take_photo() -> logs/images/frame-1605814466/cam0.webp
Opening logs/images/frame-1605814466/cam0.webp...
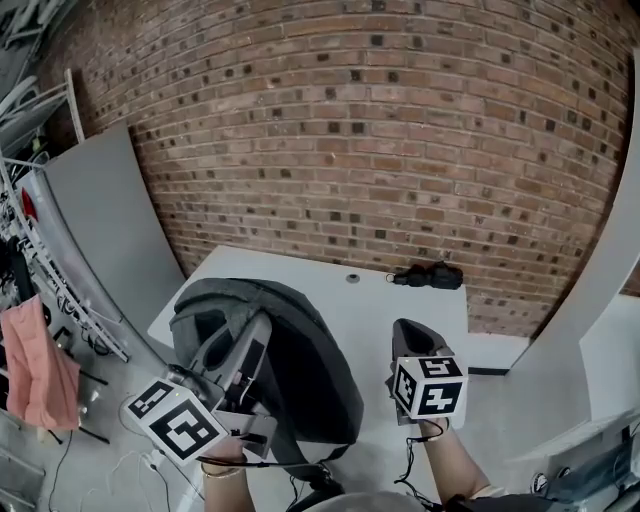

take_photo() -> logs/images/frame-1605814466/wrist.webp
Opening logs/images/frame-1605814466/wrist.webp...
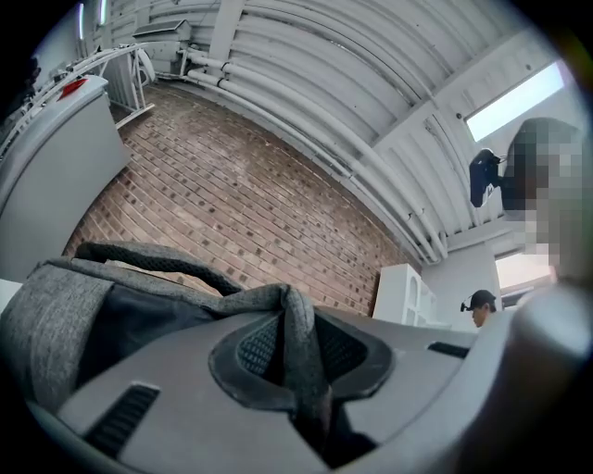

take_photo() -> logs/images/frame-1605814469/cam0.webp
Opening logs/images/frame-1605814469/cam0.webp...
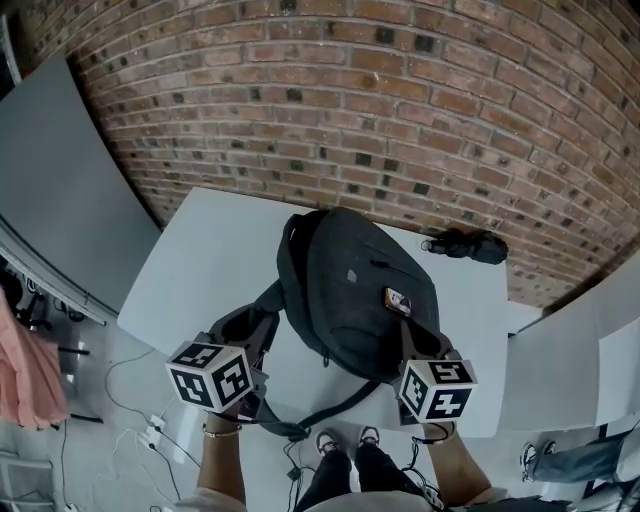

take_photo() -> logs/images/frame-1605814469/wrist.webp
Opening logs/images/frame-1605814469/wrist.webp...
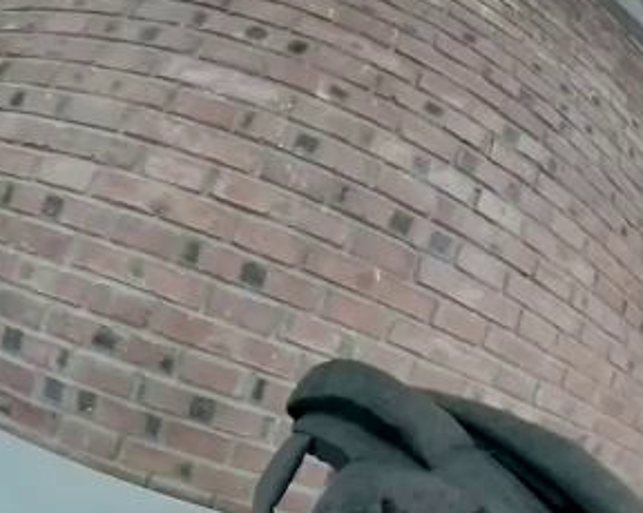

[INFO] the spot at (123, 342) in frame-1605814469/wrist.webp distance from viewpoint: 49.3cm.
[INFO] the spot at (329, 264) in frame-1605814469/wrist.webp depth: 56.4cm.
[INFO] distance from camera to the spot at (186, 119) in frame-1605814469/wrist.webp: 57.1cm.
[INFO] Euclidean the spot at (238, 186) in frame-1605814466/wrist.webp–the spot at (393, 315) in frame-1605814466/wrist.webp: 143.2cm.
